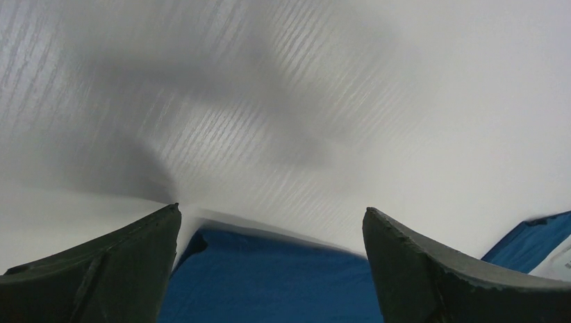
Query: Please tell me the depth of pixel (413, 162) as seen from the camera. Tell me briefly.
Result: Pixel (413, 162) appears at a camera distance of 19.4 centimeters.
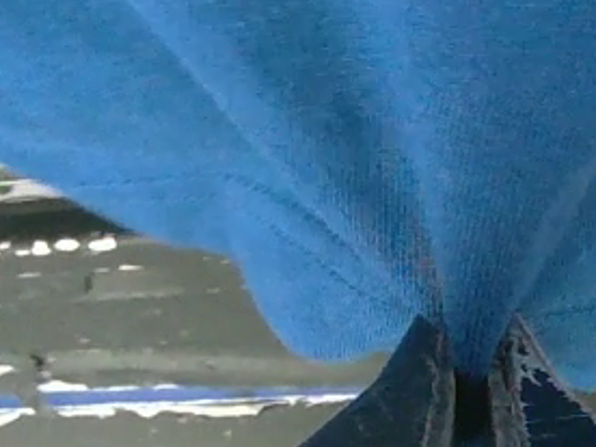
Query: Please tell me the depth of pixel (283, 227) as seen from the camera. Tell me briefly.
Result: Pixel (283, 227) appears at a camera distance of 16.4 centimeters.
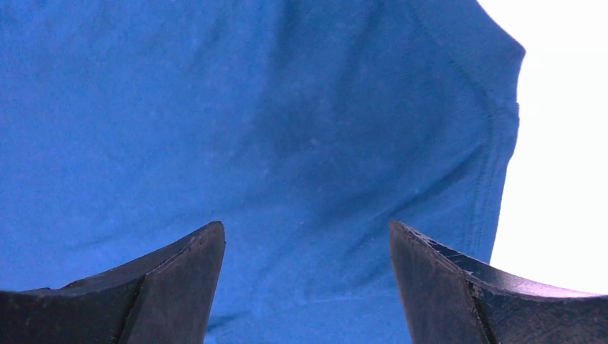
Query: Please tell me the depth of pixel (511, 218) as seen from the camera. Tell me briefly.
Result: Pixel (511, 218) appears at a camera distance of 17.9 centimeters.
